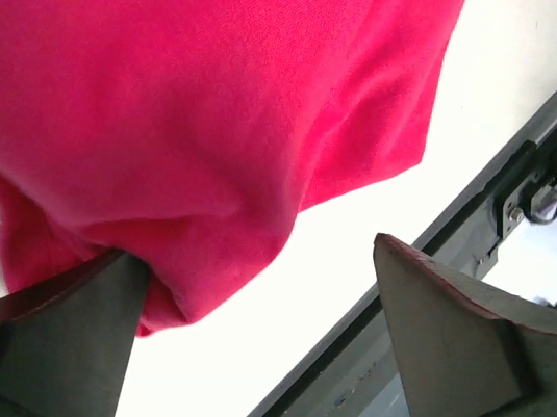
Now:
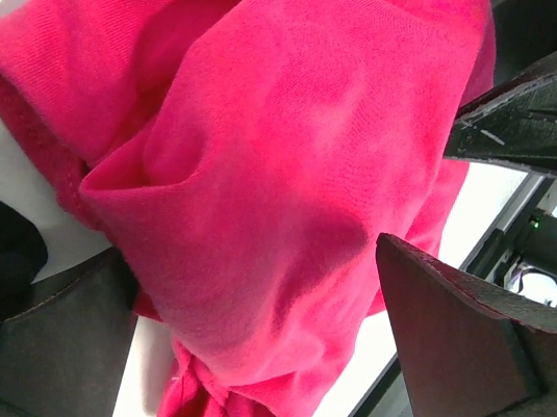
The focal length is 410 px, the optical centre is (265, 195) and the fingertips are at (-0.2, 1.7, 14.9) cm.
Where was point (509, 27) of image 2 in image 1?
out of view
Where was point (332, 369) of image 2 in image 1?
[258, 243]
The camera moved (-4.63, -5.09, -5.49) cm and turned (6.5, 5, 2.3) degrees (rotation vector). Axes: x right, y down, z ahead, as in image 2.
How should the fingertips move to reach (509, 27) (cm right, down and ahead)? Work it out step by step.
In image 1: out of view, so can't triangulate
Estimated depth ≈ 19.8 cm
Right of the camera ≈ 11.9 cm
Down from the camera ≈ -8.3 cm
Offset = (right, down, depth) − fingertips = (11.9, -8.3, 19.8) − (-0.2, 1.7, 14.9) = (12.1, -10.0, 4.9) cm
Between the fingers? no
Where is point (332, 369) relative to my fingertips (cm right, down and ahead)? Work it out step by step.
In image 1: (258, 243)
Lens distortion: small
Corrected for the turn = (258, 243) rotated by (-6.5, -5, -2.3) degrees = (224, 292)
Disparity in x = 224 − 332 = -108 px
Pixels from centre = 224 − 265 = -41 px
Depth = (focal length × move right − pixels from centre × move ahead) / disparity = (410 × (-4.63) − (-41) × (-5.49)) / (-108) = (-1898.3 − 225.09) / (-108) = -2123.39 / (-108) = 19.7 cm
Right of the camera = (x − centre x) × depth / focal length = (332 − 265) × 19.7 / 410 = 3.2 cm
Down from the camera = (y − centre y) × depth / focal length = (369 − 195) × 19.7 / 410 = 8.4 cm
Offset = (right, down, depth) − fingertips = (3.2, 8.4, 19.7) − (-0.2, 1.7, 14.9) = (3.4, 6.7, 4.8) cm
Between the fingers? no
